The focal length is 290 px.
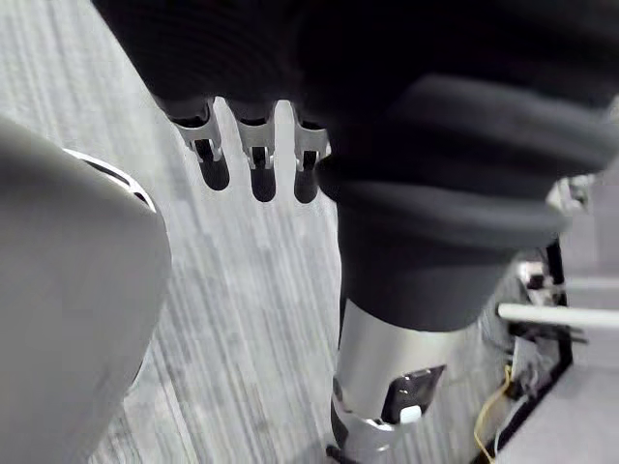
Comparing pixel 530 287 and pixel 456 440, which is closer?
pixel 456 440

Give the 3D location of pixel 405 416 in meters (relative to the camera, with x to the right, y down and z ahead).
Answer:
(0.026, 0.051, 0.086)

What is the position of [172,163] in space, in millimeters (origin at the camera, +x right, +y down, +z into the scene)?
(-297, -159, 596)

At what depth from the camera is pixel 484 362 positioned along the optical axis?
106.1 cm

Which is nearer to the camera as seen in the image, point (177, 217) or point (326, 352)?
point (177, 217)

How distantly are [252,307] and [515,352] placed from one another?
3.594 ft

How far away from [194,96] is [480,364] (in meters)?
1.246

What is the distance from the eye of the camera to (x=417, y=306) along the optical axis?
0.064m

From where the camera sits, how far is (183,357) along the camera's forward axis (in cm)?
60.7

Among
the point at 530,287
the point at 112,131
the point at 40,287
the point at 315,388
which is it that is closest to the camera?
the point at 40,287

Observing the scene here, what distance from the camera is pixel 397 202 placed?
2.06 inches

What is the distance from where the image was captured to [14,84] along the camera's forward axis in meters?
0.466

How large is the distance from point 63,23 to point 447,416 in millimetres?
1367

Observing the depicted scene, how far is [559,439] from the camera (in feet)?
3.359

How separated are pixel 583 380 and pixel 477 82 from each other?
176.3 centimetres

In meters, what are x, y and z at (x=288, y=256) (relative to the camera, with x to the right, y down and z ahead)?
(-0.075, 0.039, 0.746)

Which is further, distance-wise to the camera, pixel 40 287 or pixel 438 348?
pixel 40 287

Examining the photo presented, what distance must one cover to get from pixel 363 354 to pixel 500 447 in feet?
4.518

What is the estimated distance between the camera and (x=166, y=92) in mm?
80

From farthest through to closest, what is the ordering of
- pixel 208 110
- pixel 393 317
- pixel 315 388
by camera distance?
pixel 315 388 > pixel 208 110 > pixel 393 317

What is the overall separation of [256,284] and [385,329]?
0.655m

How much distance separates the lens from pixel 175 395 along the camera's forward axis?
0.597m

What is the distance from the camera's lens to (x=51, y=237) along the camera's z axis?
15.9cm
